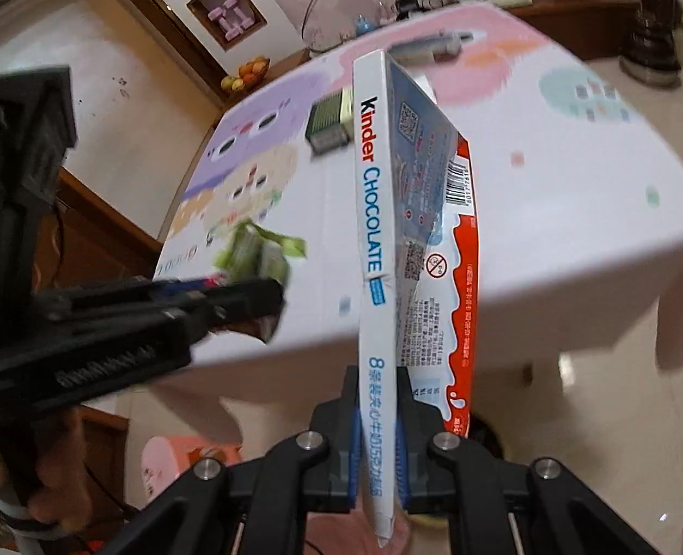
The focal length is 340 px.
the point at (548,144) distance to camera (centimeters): 23.2
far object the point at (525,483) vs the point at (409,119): point at (409,119)
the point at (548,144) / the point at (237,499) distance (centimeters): 31.3
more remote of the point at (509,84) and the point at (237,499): point at (509,84)
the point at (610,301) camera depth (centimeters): 19.3
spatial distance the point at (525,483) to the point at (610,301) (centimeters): 21.3
